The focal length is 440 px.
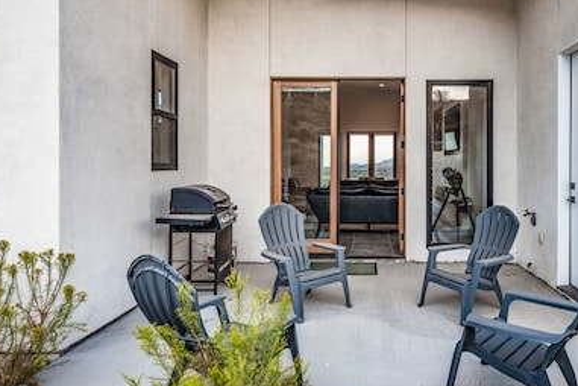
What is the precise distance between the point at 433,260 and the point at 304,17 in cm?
348

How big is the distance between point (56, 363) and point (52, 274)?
56cm

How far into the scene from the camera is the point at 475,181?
209 inches

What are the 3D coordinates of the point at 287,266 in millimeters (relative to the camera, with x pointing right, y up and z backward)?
(14, -569, -3563)

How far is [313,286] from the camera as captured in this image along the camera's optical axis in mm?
3732

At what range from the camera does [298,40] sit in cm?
552

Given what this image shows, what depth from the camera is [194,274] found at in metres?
5.25

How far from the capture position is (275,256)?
3718mm

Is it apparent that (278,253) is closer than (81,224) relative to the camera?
No

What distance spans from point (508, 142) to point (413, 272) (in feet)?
6.68

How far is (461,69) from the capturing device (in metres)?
5.17

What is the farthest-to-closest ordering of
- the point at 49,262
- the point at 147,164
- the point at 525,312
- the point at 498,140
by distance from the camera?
the point at 498,140, the point at 147,164, the point at 525,312, the point at 49,262

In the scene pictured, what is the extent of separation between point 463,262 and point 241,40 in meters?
3.96

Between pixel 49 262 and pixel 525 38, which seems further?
pixel 525 38

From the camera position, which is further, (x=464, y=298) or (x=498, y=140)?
(x=498, y=140)

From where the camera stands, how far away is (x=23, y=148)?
323cm

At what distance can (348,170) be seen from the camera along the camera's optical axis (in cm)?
1132

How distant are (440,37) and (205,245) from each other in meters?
3.80

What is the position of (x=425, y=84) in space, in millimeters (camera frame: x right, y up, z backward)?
(1728, 1371, -5275)

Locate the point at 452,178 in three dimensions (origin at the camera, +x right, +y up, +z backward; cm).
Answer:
(212, 19, -540)

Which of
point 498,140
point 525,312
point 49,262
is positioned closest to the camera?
point 49,262

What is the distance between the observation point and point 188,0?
5.06 metres

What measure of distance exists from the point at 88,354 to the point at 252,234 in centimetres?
271
